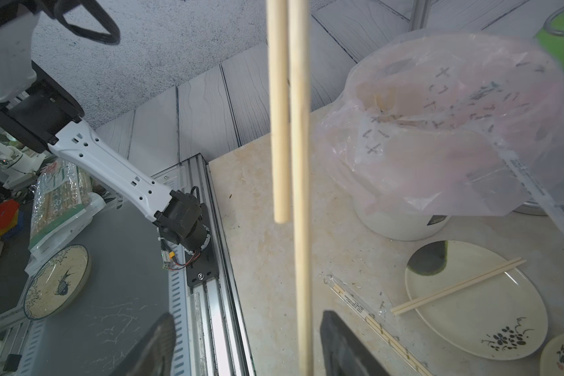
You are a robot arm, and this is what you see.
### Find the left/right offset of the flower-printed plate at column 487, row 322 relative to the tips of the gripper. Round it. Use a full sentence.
With respect to the gripper tips, the lateral displacement of the flower-printed plate is 32 cm to the right.

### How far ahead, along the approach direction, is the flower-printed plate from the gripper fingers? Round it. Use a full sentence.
Projected onto the approach axis, the distance from the fingertips to the flower-printed plate comes to 13 cm.

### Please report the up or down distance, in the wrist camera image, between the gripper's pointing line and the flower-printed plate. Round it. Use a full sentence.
The gripper's vertical error to the flower-printed plate, expressed in its own frame, is 20 cm down.

